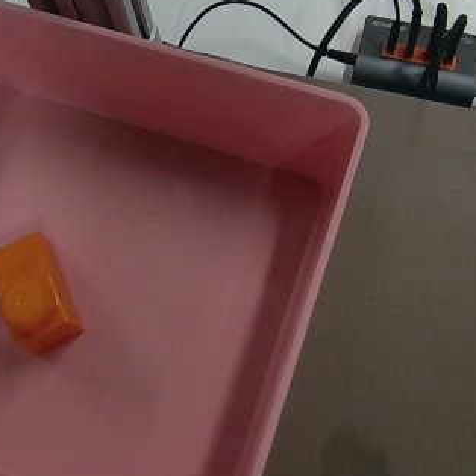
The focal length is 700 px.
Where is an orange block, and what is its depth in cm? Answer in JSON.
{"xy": [35, 308], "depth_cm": 35.9}
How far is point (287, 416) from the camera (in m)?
0.394
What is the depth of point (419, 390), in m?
0.394
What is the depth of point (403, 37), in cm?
55.2
